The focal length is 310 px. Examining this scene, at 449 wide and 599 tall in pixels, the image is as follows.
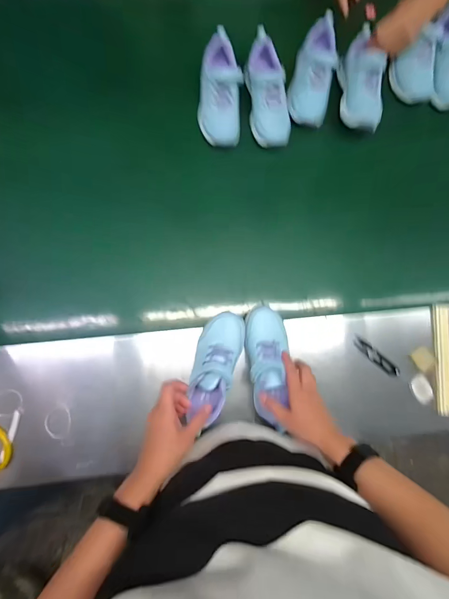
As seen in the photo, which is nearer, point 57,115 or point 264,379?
point 264,379

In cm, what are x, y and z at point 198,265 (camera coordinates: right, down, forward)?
(-7.6, -10.1, 90.6)

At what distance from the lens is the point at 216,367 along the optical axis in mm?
513

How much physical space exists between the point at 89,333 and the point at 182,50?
0.693 metres

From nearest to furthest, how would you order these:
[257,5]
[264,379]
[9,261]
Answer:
[264,379] → [9,261] → [257,5]

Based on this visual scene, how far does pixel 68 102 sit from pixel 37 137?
4.30 inches

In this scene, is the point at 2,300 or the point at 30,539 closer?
the point at 2,300

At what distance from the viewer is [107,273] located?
2.518ft

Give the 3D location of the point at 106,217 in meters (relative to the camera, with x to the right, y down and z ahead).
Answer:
(-0.287, -0.200, 0.752)

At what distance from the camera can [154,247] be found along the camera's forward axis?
841 millimetres

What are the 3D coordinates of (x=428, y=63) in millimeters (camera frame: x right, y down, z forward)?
(452, -524, 686)

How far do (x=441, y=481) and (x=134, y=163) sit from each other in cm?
174.3

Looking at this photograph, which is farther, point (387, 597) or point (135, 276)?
point (135, 276)

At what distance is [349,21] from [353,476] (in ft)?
2.815

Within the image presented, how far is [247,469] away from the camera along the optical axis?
0.359 m

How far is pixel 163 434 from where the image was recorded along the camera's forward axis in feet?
1.379

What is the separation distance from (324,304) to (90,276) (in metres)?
0.540

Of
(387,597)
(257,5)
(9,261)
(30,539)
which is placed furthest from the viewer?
(30,539)

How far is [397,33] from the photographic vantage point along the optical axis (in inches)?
23.58

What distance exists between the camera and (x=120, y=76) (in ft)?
2.305

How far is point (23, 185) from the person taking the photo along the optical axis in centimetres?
60.4

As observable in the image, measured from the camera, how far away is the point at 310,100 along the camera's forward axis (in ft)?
2.153

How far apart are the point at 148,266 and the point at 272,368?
0.475 meters
